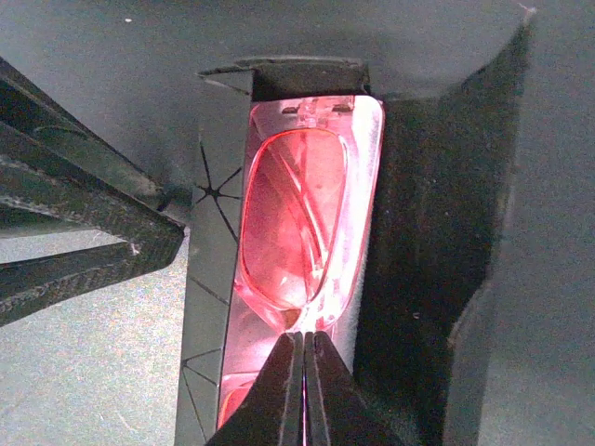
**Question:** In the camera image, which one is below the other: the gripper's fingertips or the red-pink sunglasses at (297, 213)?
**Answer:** In the camera image, the gripper's fingertips are below the red-pink sunglasses at (297, 213).

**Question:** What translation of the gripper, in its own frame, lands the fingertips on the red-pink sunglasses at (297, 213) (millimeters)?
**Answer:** 2 millimeters left, 29 millimeters up and 23 millimeters forward in the gripper frame.

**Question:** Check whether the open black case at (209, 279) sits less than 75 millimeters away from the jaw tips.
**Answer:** yes

